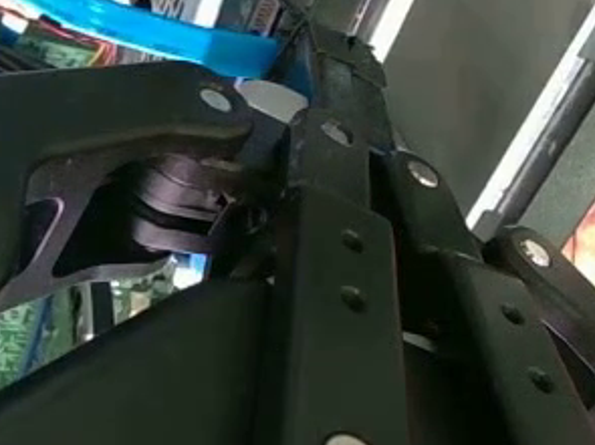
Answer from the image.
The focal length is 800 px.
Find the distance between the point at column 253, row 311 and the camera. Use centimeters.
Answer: Around 8.6 centimeters
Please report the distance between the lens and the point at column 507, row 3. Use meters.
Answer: Around 0.226 meters
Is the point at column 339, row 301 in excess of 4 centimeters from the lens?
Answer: Yes
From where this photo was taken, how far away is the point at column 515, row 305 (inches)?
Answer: Around 3.8 inches
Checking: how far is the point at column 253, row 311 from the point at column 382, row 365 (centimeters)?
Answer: Around 1.6 centimeters
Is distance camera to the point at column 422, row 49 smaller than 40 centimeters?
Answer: Yes
